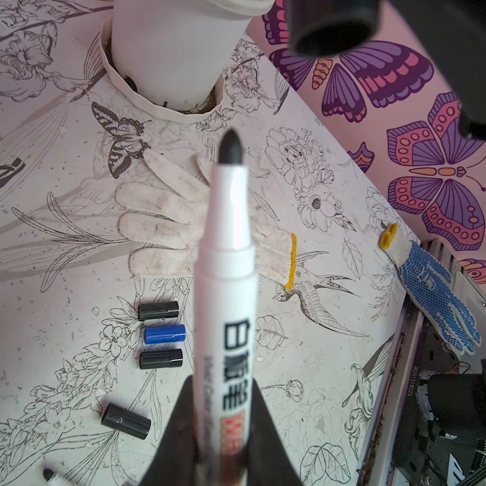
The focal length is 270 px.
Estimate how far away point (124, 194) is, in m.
0.27
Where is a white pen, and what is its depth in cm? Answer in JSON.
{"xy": [219, 419], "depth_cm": 5.6}
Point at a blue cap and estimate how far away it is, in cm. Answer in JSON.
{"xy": [157, 333], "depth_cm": 23.1}
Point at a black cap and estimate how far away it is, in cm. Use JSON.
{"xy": [119, 419], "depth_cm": 19.7}
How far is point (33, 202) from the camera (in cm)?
23.5
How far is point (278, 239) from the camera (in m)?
0.34
